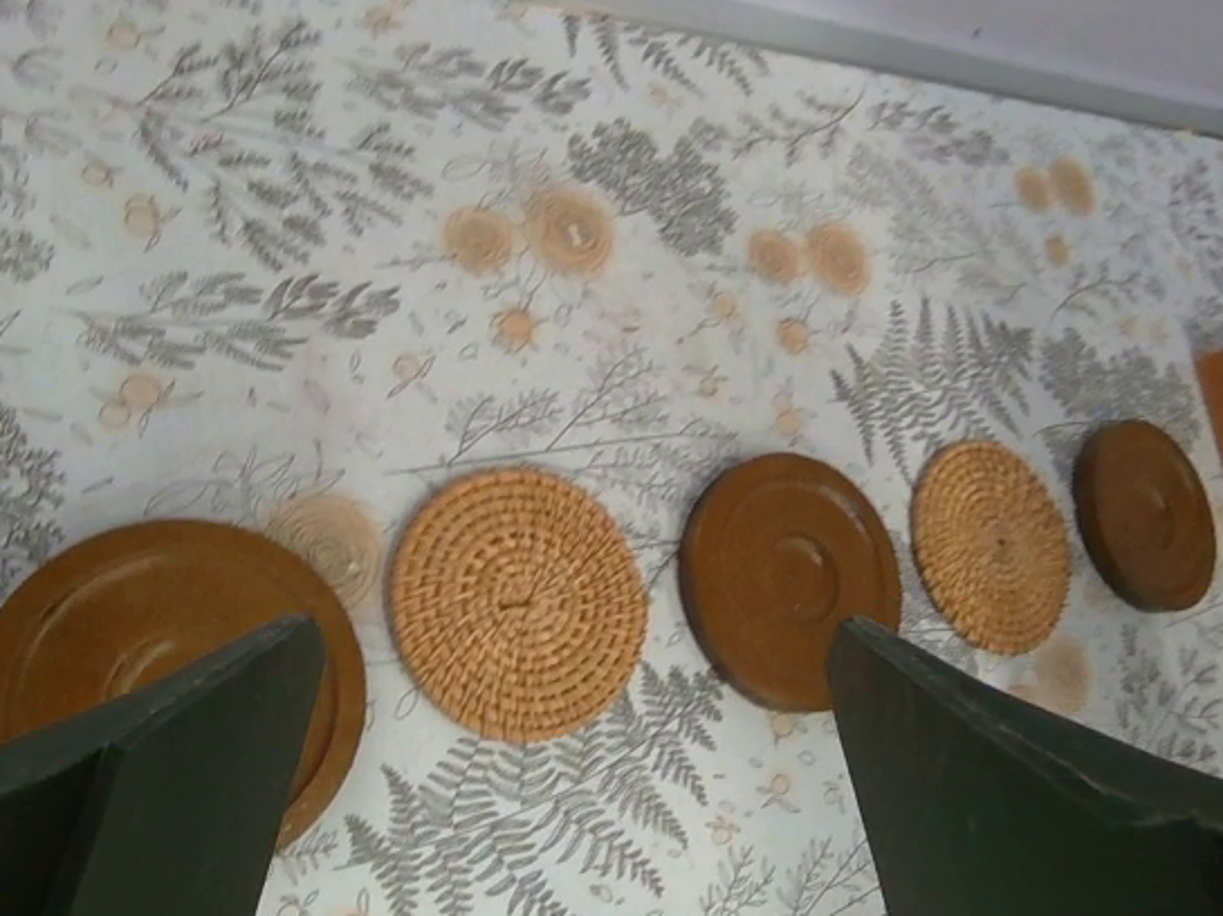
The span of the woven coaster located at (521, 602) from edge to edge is 95 millimetres.
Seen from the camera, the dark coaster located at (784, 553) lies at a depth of 370 millimetres.
